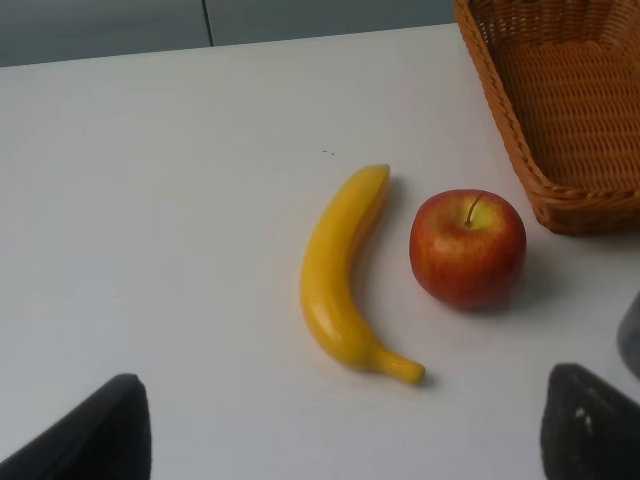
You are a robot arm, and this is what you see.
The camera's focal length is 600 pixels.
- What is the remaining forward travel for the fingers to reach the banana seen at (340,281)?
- 27.7 cm.
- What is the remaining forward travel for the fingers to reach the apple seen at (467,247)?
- 25.5 cm.
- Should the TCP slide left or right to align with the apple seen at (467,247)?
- Right.
